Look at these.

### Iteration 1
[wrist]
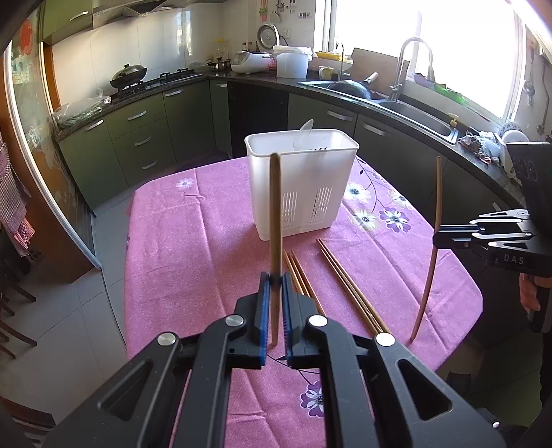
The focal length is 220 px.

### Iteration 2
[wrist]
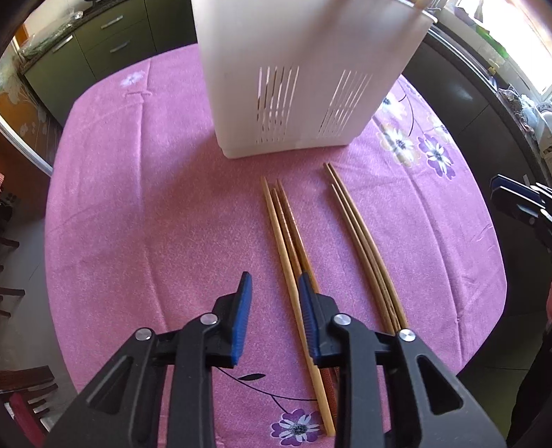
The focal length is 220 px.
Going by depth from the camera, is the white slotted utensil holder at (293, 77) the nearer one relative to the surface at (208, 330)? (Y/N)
N
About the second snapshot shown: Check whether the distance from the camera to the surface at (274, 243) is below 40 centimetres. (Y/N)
Y
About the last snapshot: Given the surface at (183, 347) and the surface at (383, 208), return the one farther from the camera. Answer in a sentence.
Of the surface at (183, 347) and the surface at (383, 208), the more remote from the camera is the surface at (383, 208).
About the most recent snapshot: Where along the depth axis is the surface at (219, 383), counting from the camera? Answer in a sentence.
The surface at (219, 383) lies at roughly 13.0 centimetres from the camera.
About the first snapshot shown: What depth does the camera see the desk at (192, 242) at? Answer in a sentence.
Relative to the camera, the desk at (192, 242) sits at a depth of 34.3 centimetres.
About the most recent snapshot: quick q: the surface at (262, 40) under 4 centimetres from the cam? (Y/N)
N
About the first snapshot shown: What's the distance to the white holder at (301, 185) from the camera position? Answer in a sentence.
The distance between the lens and the white holder at (301, 185) is 27.9 centimetres.
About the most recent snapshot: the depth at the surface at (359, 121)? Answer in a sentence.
The distance between the camera and the surface at (359, 121) comes out to 16.5 centimetres.
